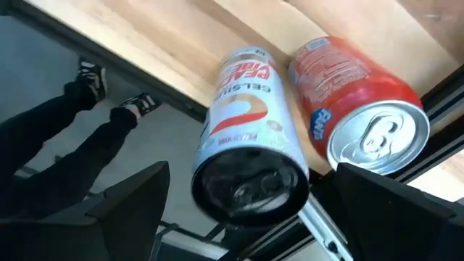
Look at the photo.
1. gripper axis vs the red can located at [356, 109]: inside 24mm?
no
2. How far is the white can located at [249, 145] from the end effector fingertips (mm)?
16mm
3. What is the remaining forward travel for the fingers to reach the red can located at [356, 109] (mm)?
25mm
